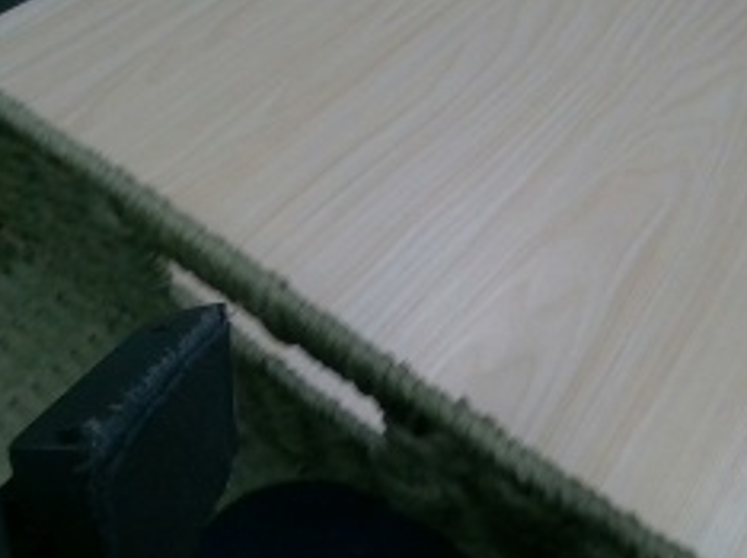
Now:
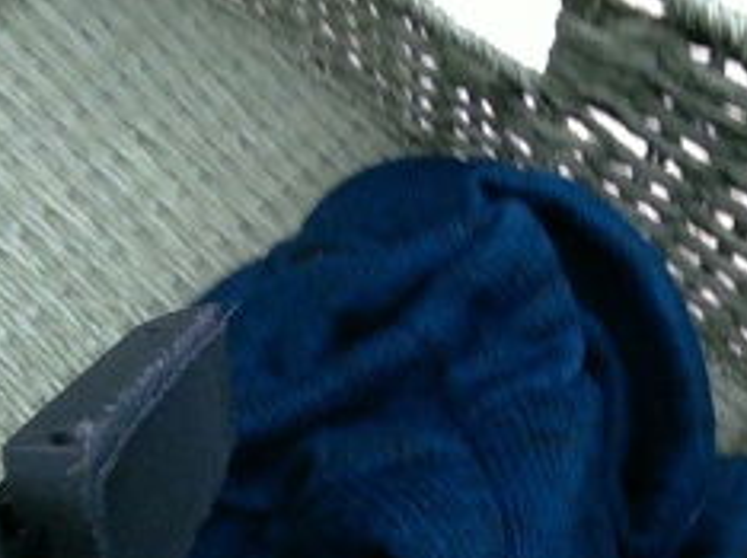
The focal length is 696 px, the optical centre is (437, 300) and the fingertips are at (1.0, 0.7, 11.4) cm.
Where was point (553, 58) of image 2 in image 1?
[388, 444]
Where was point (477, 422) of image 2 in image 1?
out of view
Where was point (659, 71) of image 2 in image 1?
[474, 478]
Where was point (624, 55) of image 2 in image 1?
[442, 460]
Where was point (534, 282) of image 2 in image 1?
out of view
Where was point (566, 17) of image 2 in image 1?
[390, 422]
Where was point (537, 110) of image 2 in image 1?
[386, 470]
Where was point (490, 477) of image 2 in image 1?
out of view
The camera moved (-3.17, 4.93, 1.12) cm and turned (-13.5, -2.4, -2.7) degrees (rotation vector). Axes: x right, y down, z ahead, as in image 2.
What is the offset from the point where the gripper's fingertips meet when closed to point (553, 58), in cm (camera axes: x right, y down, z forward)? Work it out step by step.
Same point in image 1: (388, 444)
Lens distortion: small
Without the rotation = (388, 444) rotated by (13.5, 2.4, 2.7) degrees = (415, 276)
Disparity in y = 276 - 58 = 218 px
Pixels from centre = 276 - 300 = -24 px
Depth = (focal length · move down - pixels from centre · move ahead) / disparity = (696 · 4.93 - (-24) · 1.12) / 218 = (3431.28 - (-26.88)) / 218 = 3458.16 / 218 = 15.9 cm
Right of the camera = (x - centre x) · depth / focal length = (553 - 437) · 15.9 / 696 = 2.6 cm
Down from the camera = (y - centre y) · depth / focal length = (58 - 300) · 15.9 / 696 = -5.5 cm
From the fingertips = (right, down, depth) - fingertips = (2.6, -5.5, 15.9) - (1.0, 0.7, 11.4) = (1.6, -6.2, 4.5) cm
Between the fingers? no
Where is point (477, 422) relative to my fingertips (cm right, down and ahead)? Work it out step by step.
Same point in image 1: out of view, so can't triangulate
Depth by eye ≈ 12.9 cm
Right of the camera = (x - centre x) · depth / focal length = (477 - 437) · 12.9 / 696 = 0.7 cm
Down from the camera = (y - centre y) · depth / focal length = (422 - 300) · 12.9 / 696 = 2.3 cm
From the fingertips = (right, down, depth) - fingertips = (0.7, 2.3, 12.9) - (1.0, 0.7, 11.4) = (-0.3, 1.6, 1.5) cm
Between the fingers? no
